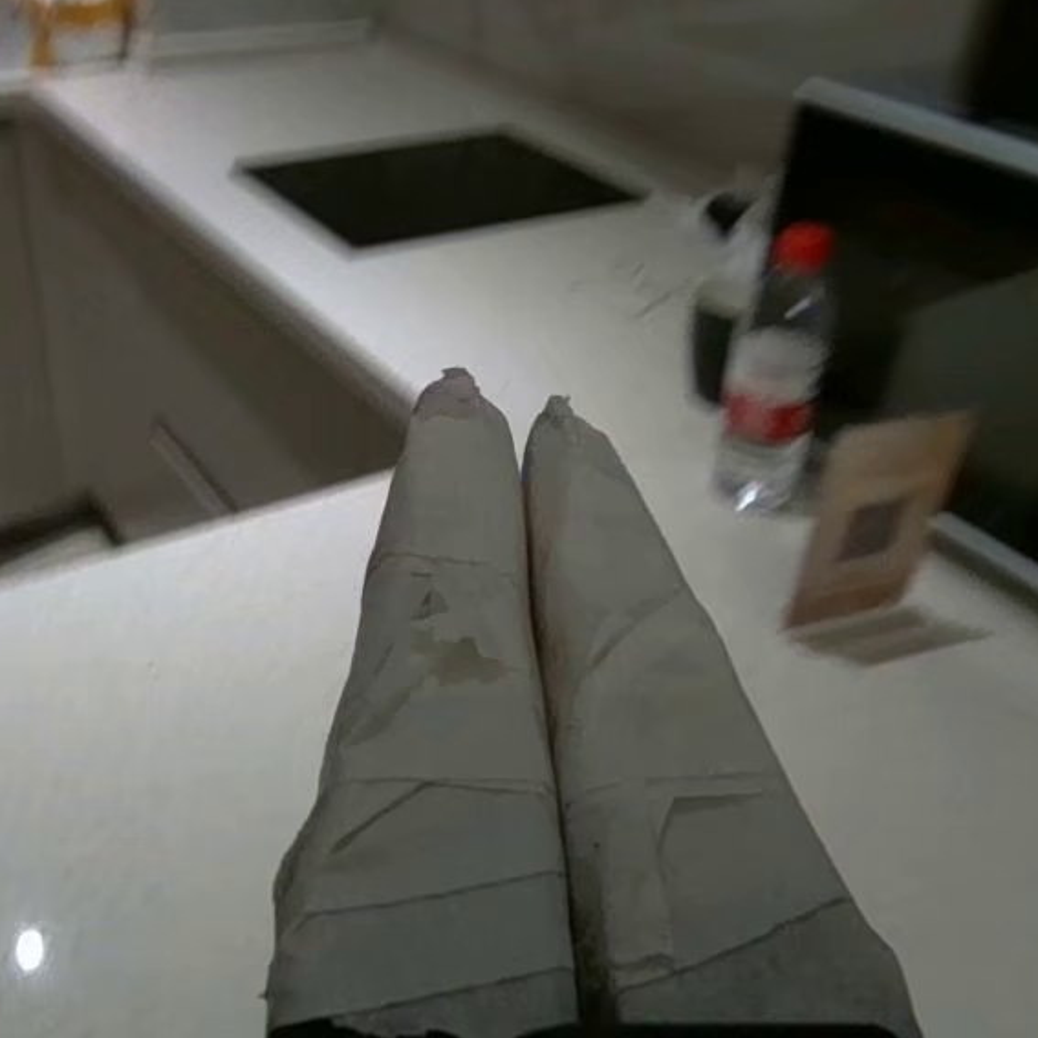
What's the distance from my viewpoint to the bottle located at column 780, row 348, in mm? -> 813
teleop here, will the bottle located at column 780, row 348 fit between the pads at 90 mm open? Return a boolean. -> true
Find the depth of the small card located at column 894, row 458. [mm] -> 716
